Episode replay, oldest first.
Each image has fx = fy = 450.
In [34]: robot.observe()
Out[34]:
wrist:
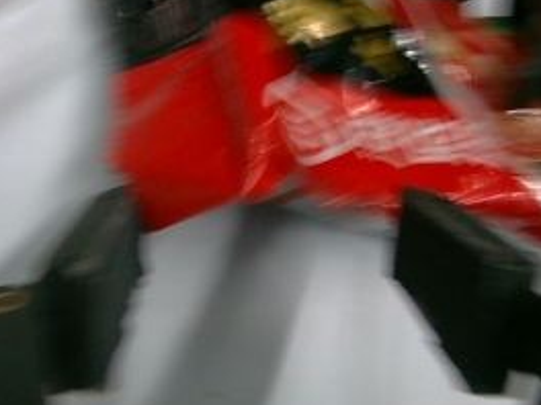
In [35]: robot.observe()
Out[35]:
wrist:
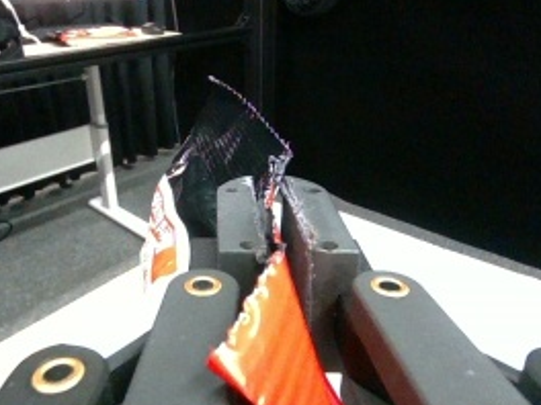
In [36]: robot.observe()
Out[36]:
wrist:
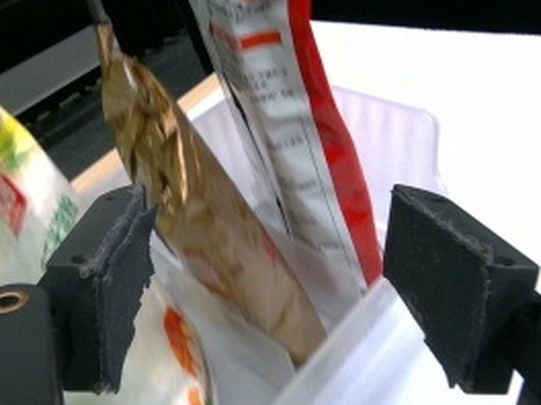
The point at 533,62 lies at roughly 43 cm from the camera.
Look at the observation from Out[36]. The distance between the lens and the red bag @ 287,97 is 16 cm.
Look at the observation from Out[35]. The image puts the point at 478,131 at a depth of 120 cm.
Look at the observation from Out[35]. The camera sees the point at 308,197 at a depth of 11 cm.
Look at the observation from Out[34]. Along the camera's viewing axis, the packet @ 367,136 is 13 cm out.
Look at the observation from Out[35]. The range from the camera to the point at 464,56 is 115 cm.
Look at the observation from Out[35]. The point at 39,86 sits 162 cm from the camera.
